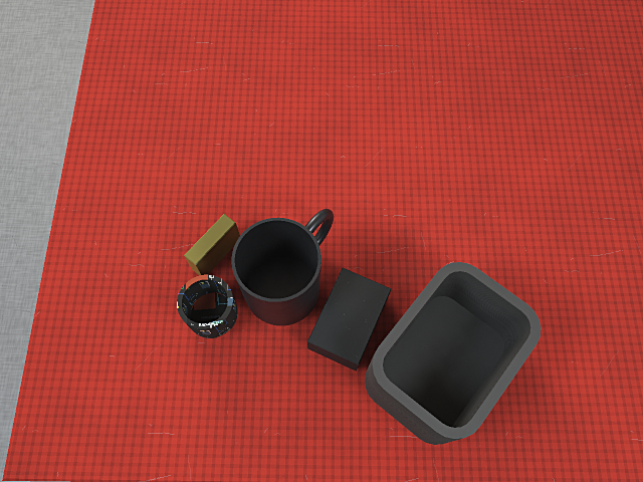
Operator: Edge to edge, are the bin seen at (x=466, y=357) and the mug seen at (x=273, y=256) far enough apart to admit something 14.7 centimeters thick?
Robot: nope
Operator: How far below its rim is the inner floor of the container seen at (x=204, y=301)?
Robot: 4.1 centimeters
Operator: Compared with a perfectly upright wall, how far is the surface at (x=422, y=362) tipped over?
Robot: 90°
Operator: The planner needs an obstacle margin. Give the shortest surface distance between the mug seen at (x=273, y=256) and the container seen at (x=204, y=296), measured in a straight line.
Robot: 0.9 centimeters
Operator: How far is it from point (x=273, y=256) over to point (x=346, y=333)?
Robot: 11.6 centimeters
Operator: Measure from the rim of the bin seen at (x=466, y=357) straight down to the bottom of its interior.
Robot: 7.6 centimeters
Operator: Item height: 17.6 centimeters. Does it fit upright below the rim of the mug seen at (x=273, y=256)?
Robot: nope
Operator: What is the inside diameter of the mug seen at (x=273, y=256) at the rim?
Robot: 7.2 centimeters
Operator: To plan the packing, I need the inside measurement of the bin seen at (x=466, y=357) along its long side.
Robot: 11.8 centimeters
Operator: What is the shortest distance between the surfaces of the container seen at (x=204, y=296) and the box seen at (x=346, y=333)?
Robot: 7.5 centimeters
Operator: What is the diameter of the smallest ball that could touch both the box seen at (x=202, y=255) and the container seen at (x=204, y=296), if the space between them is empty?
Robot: 1.1 centimeters
